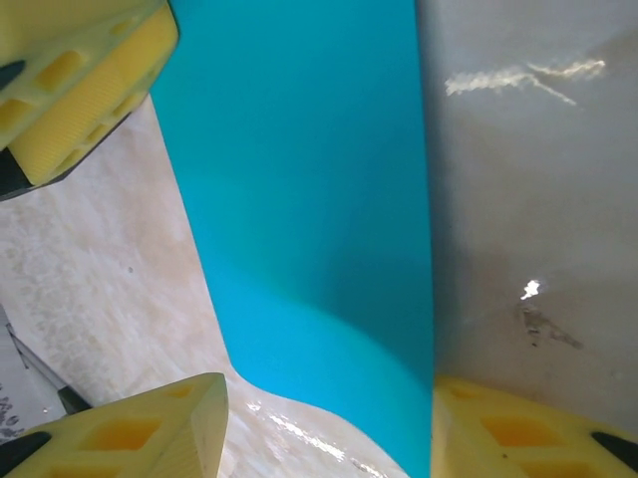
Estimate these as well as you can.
Forward gap along the gripper's pointing direction between gripper tips and the blue sheet near (289, 104), in inches? 1.1 inches
State the lateral offset of the blue sheet near (289, 104) with respect to the gripper tips. Report lengths in inches. 0.3 inches to the left
